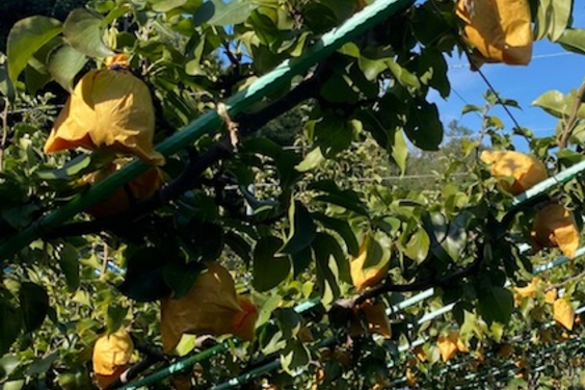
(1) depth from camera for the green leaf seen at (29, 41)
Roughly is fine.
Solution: Approximately 1.5m.
